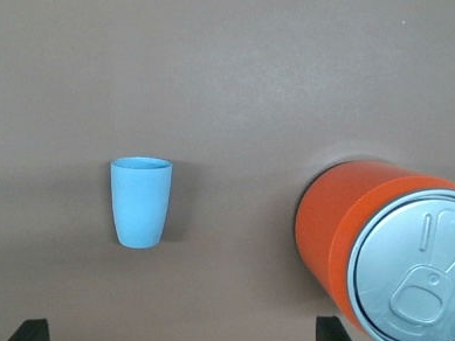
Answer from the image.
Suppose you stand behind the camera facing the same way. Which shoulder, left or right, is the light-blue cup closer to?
Left.

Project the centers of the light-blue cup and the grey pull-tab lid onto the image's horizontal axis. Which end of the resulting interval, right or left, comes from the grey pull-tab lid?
Right.

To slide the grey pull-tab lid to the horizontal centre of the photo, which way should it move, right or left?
Left.

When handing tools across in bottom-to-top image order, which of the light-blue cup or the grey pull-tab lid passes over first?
The grey pull-tab lid.

